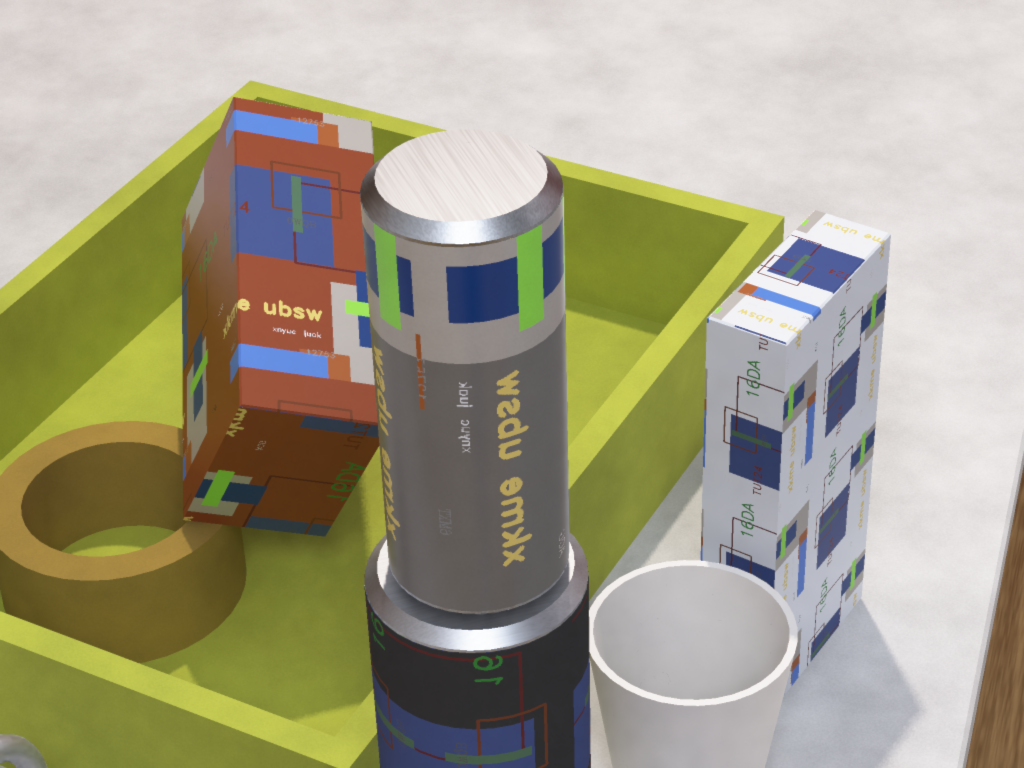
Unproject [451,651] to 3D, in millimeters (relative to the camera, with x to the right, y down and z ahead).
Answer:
(-17, 76, 682)

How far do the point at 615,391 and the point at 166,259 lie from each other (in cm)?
28.4

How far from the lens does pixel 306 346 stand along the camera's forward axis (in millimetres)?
956

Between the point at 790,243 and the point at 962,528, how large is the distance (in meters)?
0.214

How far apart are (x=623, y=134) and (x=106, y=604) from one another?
48.2 centimetres

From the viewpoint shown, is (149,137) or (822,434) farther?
(149,137)

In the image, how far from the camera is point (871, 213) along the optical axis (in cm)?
127.0

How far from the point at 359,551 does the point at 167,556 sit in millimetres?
104

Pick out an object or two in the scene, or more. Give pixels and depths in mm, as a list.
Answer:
- box [797,421]: 896 mm

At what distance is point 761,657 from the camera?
925 mm

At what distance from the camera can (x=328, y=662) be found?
1003 mm

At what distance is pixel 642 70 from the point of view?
4.583 feet

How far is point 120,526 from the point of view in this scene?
1.077 metres

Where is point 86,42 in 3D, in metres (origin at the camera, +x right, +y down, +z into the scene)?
(-0.256, -0.205, 1.442)

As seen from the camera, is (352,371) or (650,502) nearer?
(352,371)

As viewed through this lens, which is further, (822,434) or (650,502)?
(650,502)

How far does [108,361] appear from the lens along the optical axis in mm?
1177

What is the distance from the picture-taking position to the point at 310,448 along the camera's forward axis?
95.9 centimetres
